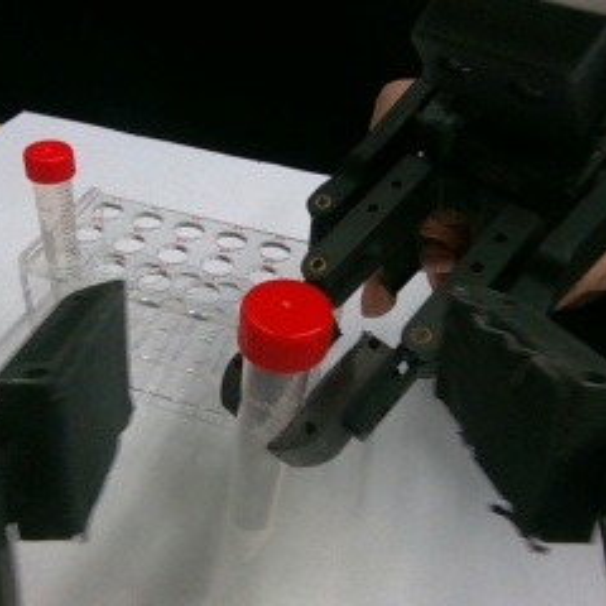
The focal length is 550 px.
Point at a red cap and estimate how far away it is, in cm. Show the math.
Pixel: (284, 314)
Edge pixels: (241, 325), (332, 325)
Size in pixels = 332 - 241 = 91 px
Real size ≈ 2.0 cm
Distance = focal length · real size / size in pixels = 550 · 2.0 / 91 = 12.1 cm
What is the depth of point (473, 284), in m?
0.140
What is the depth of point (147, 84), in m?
1.089
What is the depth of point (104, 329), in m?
0.086
